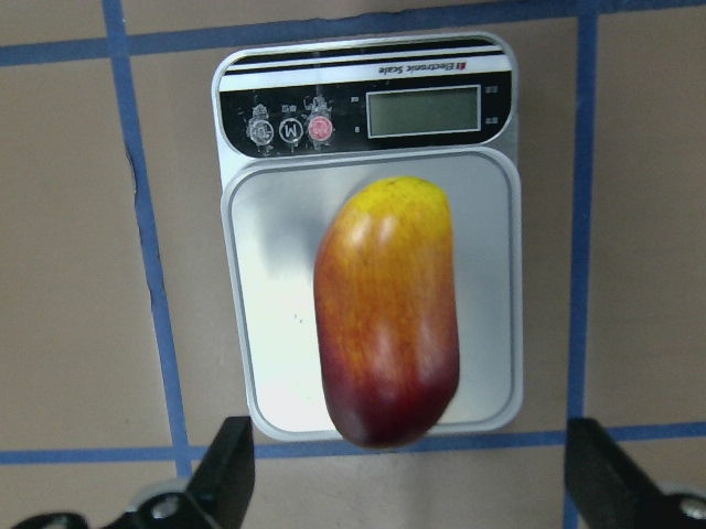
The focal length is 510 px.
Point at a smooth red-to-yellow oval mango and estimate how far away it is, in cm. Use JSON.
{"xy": [368, 300], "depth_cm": 19.4}
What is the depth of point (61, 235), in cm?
28.3
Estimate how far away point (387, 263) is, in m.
0.192
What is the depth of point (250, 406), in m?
0.269
